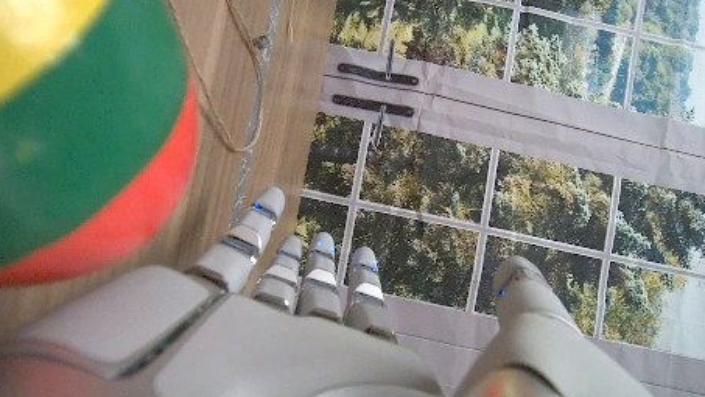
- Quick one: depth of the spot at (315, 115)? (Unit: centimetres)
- 53.4 cm
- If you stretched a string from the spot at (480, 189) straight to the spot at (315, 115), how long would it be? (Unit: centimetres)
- 26.9 cm
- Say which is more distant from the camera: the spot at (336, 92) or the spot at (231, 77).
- The spot at (336, 92)
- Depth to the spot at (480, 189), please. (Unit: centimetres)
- 52.1 cm
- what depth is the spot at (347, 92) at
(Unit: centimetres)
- 54.8 cm
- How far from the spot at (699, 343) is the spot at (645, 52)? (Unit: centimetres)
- 43.1 cm
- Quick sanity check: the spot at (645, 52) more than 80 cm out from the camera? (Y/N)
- N
